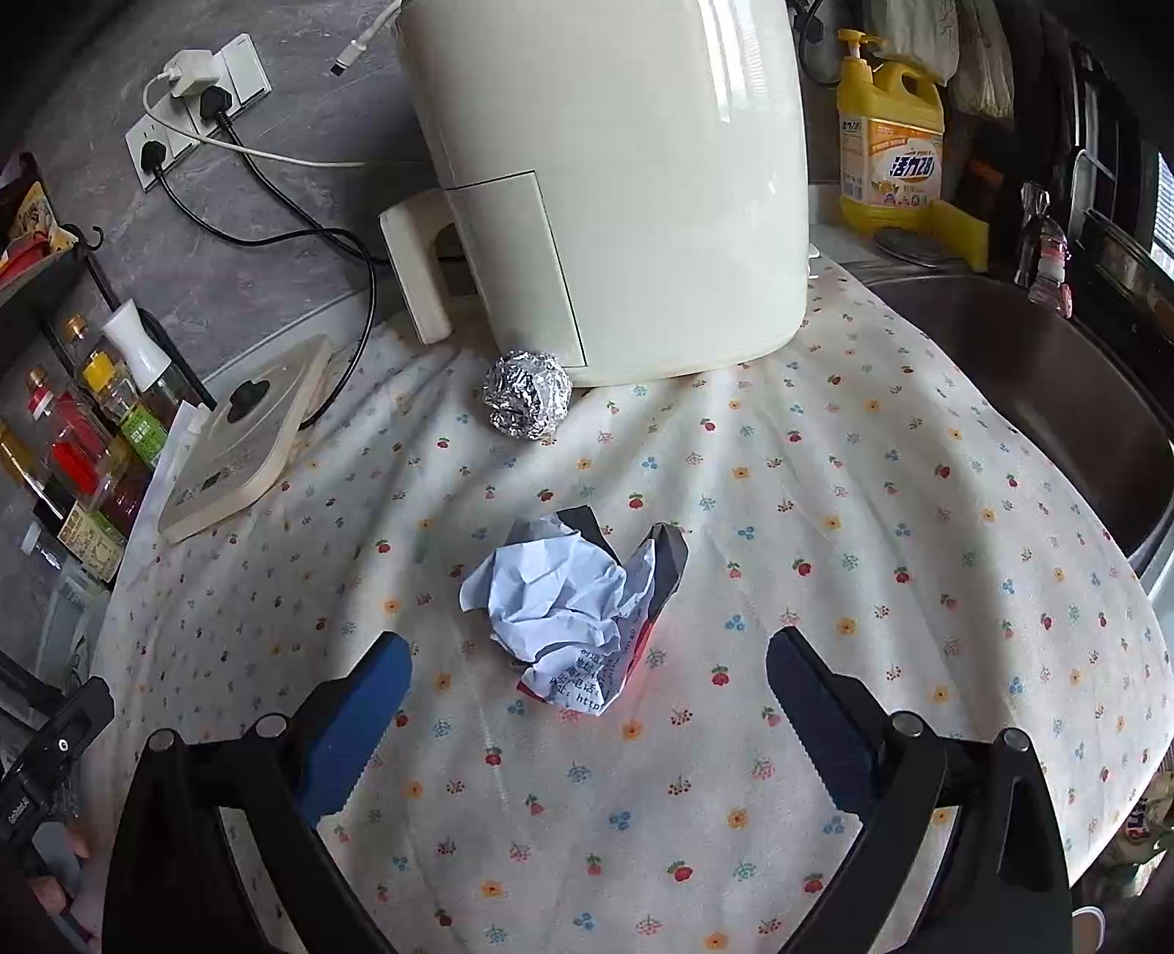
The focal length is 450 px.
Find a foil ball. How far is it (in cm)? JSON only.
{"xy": [527, 393], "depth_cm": 21.6}
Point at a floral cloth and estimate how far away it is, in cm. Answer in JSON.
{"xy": [844, 514], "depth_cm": 17.6}
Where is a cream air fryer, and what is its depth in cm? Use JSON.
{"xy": [610, 184], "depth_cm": 15.8}
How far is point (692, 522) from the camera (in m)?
0.192
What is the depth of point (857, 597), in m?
0.152
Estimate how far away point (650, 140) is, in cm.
14.2
